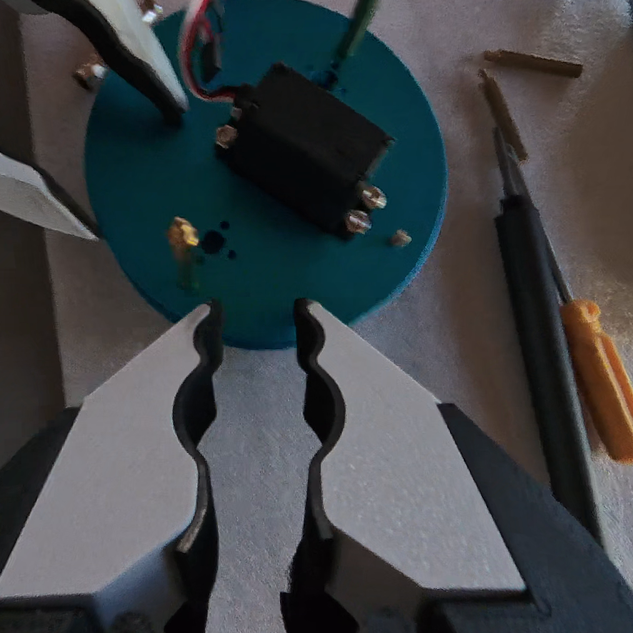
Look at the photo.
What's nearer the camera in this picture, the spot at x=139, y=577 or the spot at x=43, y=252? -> The spot at x=139, y=577
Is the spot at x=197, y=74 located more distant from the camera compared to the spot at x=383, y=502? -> Yes
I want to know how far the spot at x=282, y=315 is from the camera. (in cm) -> 16.1 centimetres
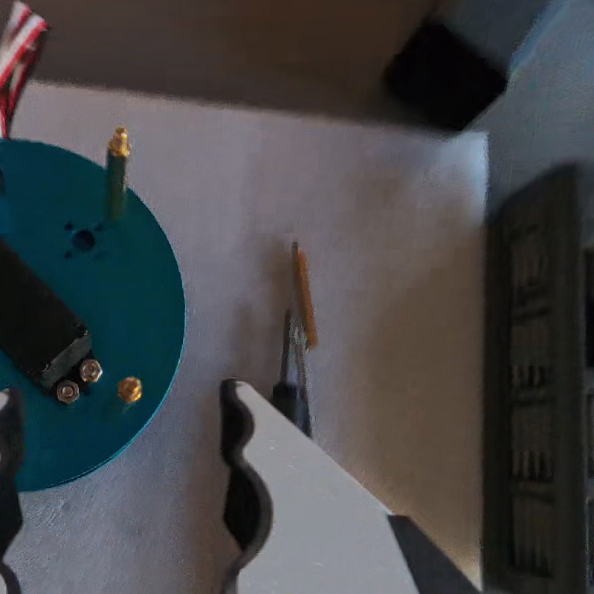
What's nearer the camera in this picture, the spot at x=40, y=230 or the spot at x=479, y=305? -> The spot at x=40, y=230
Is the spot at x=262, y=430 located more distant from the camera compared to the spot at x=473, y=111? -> No
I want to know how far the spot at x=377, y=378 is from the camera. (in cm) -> 27.0 centimetres
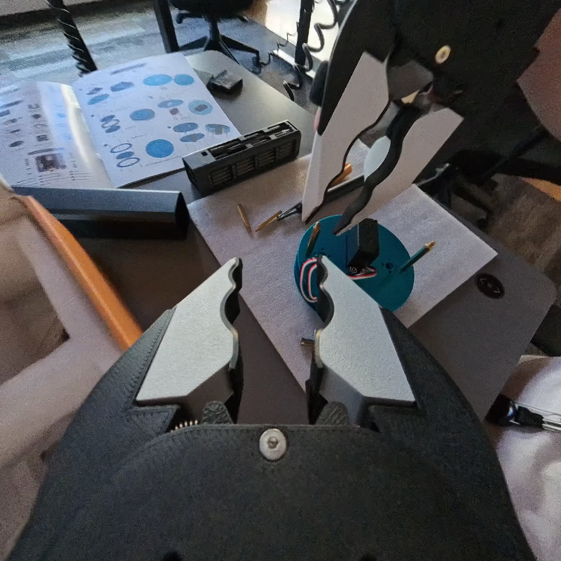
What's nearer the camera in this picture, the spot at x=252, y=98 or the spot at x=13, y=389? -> The spot at x=13, y=389
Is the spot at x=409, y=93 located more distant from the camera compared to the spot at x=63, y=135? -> No
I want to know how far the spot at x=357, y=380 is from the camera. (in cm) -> 6.7 centimetres
